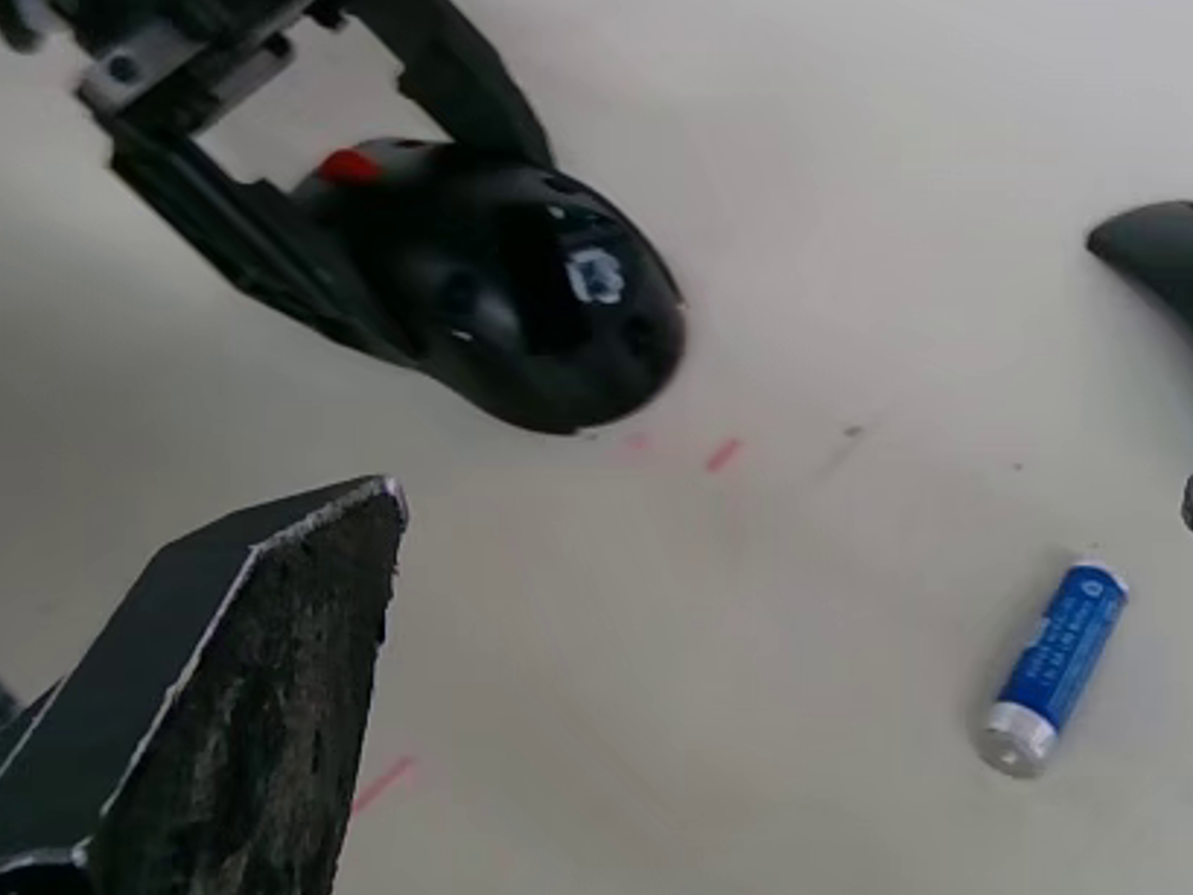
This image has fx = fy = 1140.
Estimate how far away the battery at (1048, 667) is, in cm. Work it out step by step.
Real size ≈ 1.3 cm
Edge pixels: (1020, 653), (1082, 684)
Size in the image = sqrt((1082 - 1020)^2 + (684 - 653)^2) = 69 px
Depth = focal length * real size / size in the image = 1140 * 1.3 / 69 = 21.5 cm
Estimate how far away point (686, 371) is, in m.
0.28
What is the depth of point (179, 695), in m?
0.06
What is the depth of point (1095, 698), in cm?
22.7
